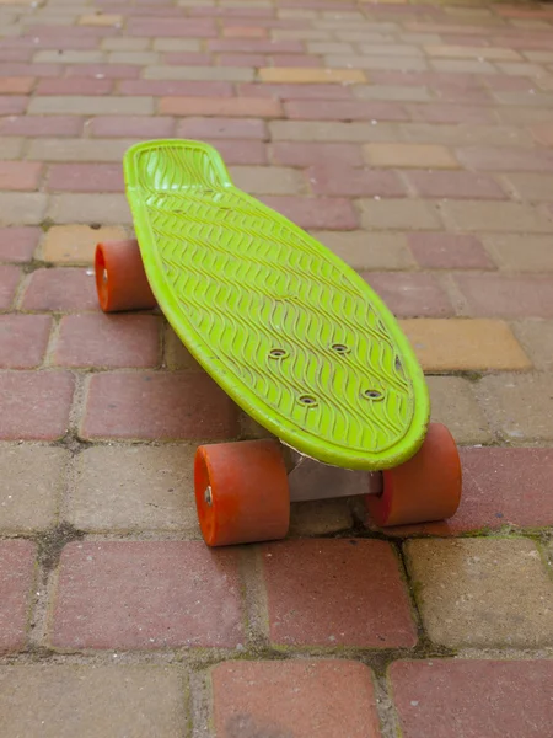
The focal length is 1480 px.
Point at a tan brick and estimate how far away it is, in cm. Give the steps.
Pixel: (134, 490)
Edges: (70, 493), (193, 487)
Size in the image = sqrt((193 - 70)**2 + (493 - 487)**2) = 123 px
Actual size ~ 8.1 cm
Distance = focal length * actual size / size in the image = 1480 * 8.1 / 123 = 97.5 cm
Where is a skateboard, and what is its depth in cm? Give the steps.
Pixel: (279, 351)
Edges: (132, 148), (401, 520)
Size in the image = sqrt((401 - 132)**2 + (520 - 148)**2) = 459 px
Actual size ~ 30.6 cm
Distance = focal length * actual size / size in the image = 1480 * 30.6 / 459 = 98.7 cm
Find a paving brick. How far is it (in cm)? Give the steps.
Pixel: (148, 595)
Edges: (57, 595), (239, 595)
Size in the image = 239 - 57 = 182 px
Actual size ~ 11.0 cm
Distance = focal length * actual size / size in the image = 1480 * 11.0 / 182 = 89.5 cm
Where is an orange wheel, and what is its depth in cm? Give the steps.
Pixel: (241, 492)
Edges: (237, 443), (246, 543)
Size in the image = sqrt((246 - 237)**2 + (543 - 443)**2) = 100 px
Actual size ~ 6.2 cm
Distance = focal length * actual size / size in the image = 1480 * 6.2 / 100 = 91.8 cm
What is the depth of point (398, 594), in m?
0.903
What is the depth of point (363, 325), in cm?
101.9
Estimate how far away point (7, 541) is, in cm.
92.6
